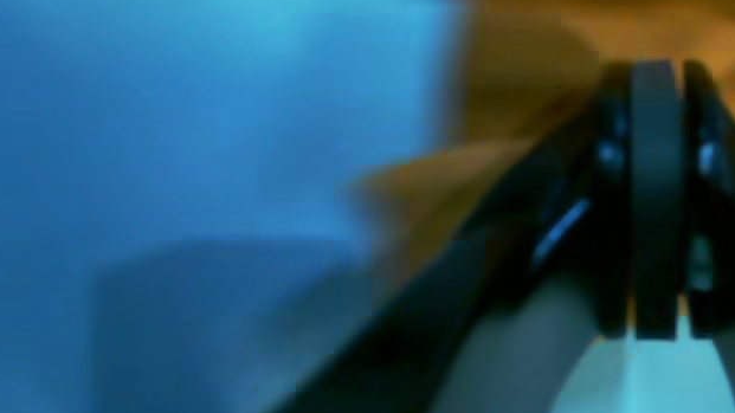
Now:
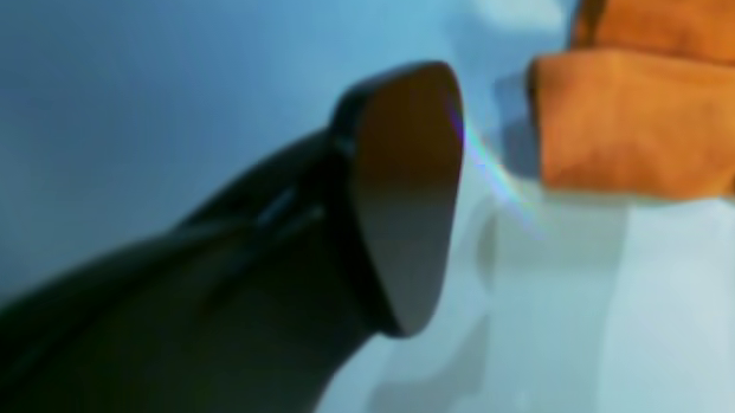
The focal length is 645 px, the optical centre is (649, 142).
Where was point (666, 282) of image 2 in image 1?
out of view
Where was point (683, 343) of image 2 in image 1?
out of view
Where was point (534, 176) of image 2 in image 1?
hidden
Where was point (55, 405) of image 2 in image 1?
on the gripper
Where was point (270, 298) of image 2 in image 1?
on the gripper
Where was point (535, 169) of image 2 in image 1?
hidden
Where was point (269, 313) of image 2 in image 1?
on the gripper
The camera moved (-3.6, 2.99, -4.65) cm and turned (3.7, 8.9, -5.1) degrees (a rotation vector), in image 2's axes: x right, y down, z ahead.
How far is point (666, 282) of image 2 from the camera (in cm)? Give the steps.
Same point in image 1: out of view, so can't triangulate
Estimated depth ≈ 17.3 cm
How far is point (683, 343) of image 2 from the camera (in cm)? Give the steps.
Same point in image 1: out of view, so can't triangulate
Estimated depth ≈ 17.1 cm
